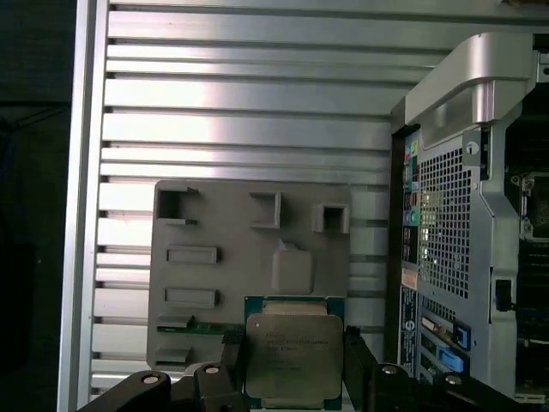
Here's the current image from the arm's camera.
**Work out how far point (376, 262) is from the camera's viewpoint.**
~38.2 centimeters.

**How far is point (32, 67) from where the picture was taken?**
~125.6 centimeters.

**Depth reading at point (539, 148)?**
~36.0 centimeters.

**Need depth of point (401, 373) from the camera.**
~11.0 centimeters.

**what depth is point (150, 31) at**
~39.0 centimeters.

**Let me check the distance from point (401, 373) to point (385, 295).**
~28.6 centimeters.

